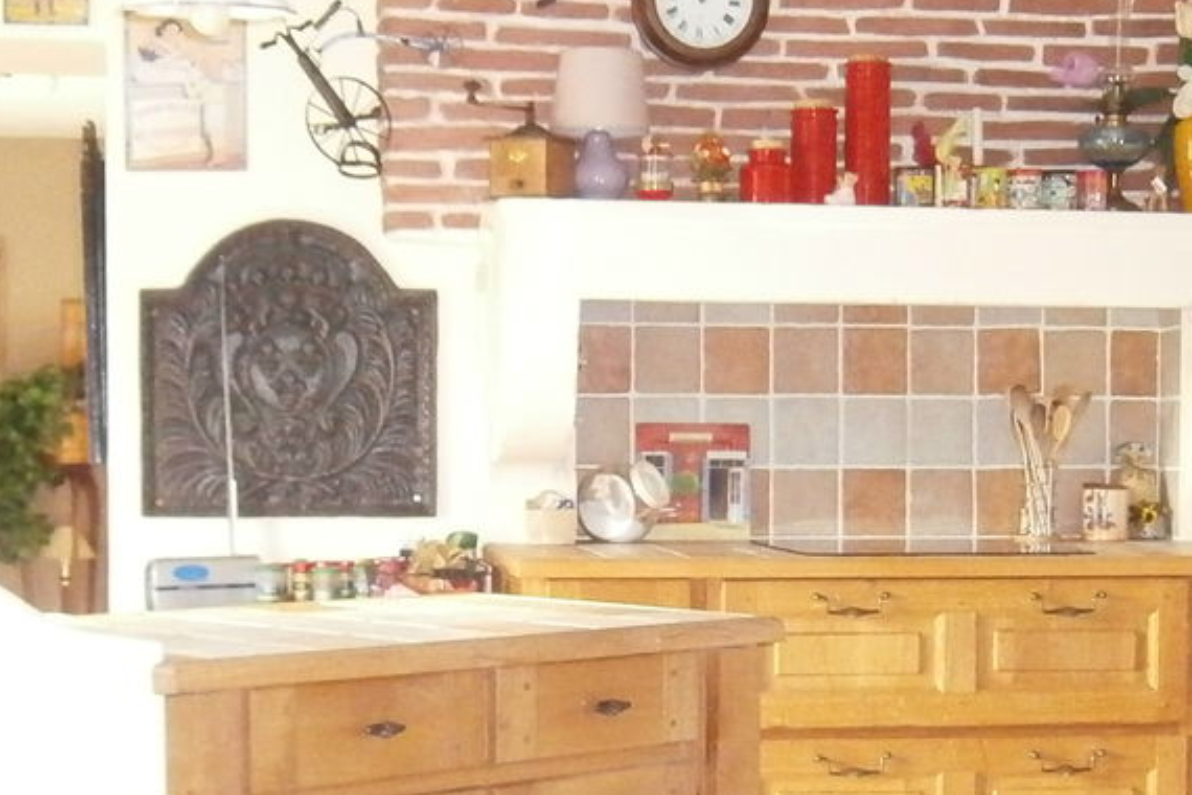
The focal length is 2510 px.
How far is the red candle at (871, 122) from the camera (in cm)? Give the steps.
Edges: (868, 57), (868, 206)
Actual span ≈ 31.0 cm
Apparent span = 206 − 57 = 149 px
Depth = focal length × actual span ÷ apparent span = 2510 × 31.0 ÷ 149 = 522.2 cm
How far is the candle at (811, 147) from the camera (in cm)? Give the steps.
Edges: (814, 103), (814, 203)
Actual span ≈ 20.9 cm
Apparent span = 203 − 103 = 100 px
Depth = focal length × actual span ÷ apparent span = 2510 × 20.9 ÷ 100 = 524.6 cm
